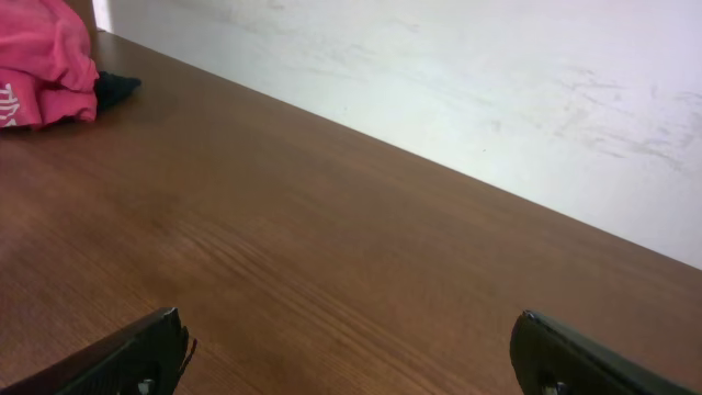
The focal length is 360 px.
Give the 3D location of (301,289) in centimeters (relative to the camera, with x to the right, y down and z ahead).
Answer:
(-4.3, 8.5, 32.8)

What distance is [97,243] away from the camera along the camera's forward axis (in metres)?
0.324

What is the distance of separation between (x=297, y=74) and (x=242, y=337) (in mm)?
549

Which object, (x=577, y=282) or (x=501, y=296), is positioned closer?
(x=501, y=296)

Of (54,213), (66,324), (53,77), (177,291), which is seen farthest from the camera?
(53,77)

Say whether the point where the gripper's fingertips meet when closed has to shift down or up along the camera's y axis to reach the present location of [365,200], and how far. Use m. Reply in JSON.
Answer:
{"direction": "up", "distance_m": 0.030}

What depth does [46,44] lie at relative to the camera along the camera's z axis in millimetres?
448

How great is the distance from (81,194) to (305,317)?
27.8 centimetres

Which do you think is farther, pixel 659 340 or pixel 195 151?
pixel 195 151

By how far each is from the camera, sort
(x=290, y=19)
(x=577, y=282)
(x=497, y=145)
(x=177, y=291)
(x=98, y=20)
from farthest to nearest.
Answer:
(x=98, y=20)
(x=290, y=19)
(x=497, y=145)
(x=577, y=282)
(x=177, y=291)

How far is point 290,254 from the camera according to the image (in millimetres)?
365

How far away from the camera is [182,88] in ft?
2.261

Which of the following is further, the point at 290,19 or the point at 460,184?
the point at 290,19

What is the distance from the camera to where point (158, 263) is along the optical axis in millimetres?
318

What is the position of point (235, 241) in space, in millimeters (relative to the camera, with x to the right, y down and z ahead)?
(-115, 46, 363)

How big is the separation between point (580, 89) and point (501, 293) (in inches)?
12.61

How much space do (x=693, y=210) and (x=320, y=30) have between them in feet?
2.076

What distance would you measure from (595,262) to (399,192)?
10.71 inches

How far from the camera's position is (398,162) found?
23.65 inches

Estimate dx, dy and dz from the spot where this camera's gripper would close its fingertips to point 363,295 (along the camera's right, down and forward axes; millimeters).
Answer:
(15, 59, 242)

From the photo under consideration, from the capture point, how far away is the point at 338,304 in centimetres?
32.2

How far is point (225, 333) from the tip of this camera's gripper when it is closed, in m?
0.216

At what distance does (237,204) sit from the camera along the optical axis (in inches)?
16.33

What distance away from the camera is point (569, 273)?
17.00 inches

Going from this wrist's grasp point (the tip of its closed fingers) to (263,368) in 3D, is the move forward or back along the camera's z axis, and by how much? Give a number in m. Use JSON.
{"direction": "forward", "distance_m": 0.163}

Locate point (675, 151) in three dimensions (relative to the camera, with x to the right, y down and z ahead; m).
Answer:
(0.435, -0.059, 0.469)

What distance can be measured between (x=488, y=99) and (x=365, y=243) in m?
0.323
